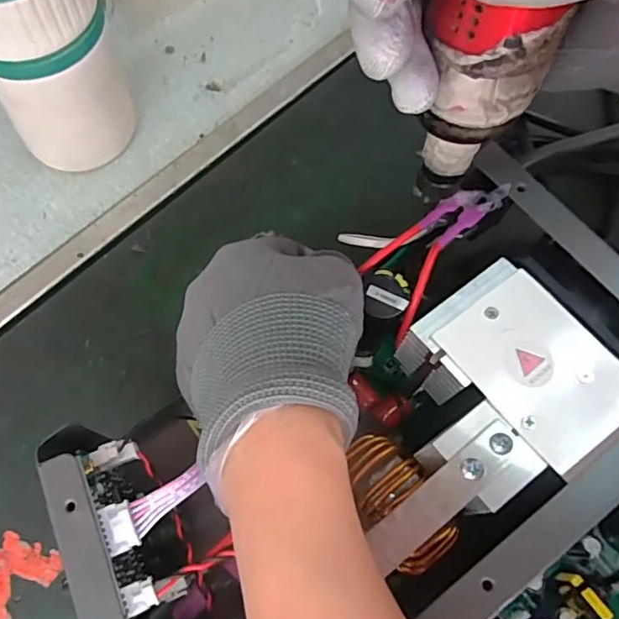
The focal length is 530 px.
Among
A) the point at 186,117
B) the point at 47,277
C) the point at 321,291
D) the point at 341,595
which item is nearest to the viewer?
the point at 341,595

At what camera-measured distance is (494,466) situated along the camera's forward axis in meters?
0.21

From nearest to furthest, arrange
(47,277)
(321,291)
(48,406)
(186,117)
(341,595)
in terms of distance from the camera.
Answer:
(341,595), (321,291), (48,406), (47,277), (186,117)

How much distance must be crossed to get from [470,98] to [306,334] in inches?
3.56

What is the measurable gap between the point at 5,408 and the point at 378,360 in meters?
0.25

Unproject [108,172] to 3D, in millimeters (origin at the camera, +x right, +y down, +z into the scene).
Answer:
(-165, -111, 421)

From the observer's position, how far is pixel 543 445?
0.696ft

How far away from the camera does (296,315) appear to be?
0.621 ft

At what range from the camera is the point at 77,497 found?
18.0 cm

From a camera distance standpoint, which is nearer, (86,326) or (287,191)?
(86,326)

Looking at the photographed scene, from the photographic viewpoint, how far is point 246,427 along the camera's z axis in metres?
0.17

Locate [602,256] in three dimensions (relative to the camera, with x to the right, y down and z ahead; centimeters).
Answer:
(11.5, -2.0, 23.1)

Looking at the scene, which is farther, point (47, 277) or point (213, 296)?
point (47, 277)

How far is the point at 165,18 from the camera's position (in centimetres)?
49.0

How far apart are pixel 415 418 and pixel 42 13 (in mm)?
298

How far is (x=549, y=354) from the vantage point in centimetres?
22.6

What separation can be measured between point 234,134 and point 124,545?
34.5 cm

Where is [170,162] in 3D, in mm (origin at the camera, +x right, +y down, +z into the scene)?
(-115, -119, 428)

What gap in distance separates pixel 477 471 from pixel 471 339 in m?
0.05

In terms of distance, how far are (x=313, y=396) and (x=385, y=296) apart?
8.4cm

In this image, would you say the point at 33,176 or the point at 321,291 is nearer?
the point at 321,291

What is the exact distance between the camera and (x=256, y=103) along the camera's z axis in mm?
458

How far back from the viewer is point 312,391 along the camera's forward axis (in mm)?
166
